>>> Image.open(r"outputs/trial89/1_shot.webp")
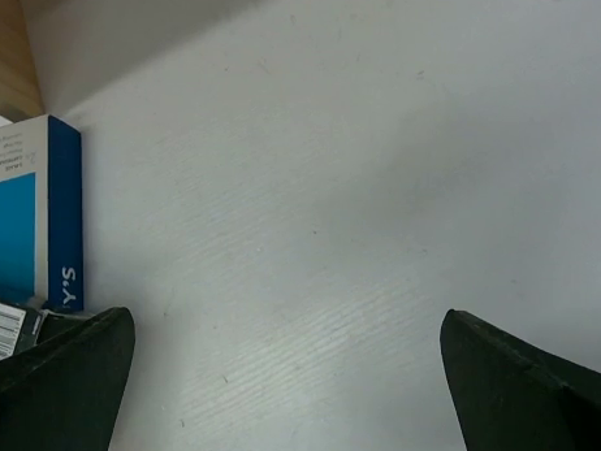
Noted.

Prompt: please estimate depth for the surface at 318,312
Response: Roughly 30.0 centimetres.

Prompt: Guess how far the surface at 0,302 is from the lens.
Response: Roughly 25.5 centimetres.

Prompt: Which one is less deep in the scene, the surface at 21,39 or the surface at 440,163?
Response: The surface at 440,163.

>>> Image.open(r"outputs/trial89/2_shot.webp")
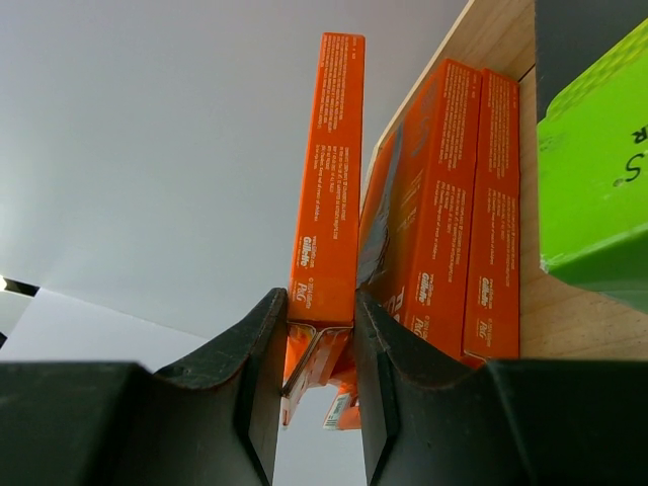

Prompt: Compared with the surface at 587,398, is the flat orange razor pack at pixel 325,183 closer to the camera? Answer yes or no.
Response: No.

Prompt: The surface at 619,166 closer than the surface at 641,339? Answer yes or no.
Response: Yes.

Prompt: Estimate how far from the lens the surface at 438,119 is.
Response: Roughly 20.6 centimetres.

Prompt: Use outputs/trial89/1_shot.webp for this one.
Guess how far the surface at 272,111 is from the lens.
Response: Roughly 34.0 centimetres.

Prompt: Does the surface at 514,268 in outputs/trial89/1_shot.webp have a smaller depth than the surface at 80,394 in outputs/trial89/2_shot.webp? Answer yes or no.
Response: No.

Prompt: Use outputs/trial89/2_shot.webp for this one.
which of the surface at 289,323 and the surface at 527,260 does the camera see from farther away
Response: The surface at 527,260.

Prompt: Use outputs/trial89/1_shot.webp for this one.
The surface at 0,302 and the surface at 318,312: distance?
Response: Roughly 17.0 centimetres.

